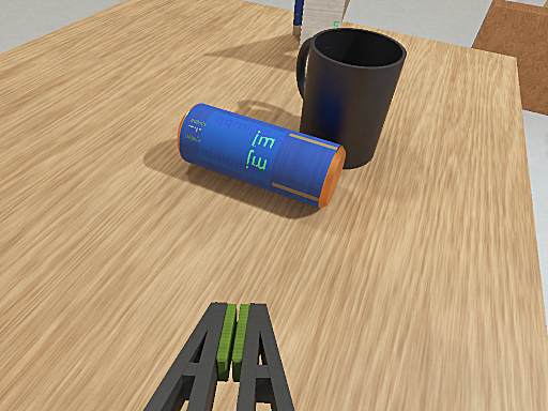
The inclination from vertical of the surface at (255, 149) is 47 deg.
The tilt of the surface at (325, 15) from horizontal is 90 deg.
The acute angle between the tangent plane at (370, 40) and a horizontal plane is 90 deg.
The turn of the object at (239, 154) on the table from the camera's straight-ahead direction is 69 deg.
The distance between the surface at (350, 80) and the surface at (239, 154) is 10 centimetres.
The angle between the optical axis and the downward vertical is 43 deg.
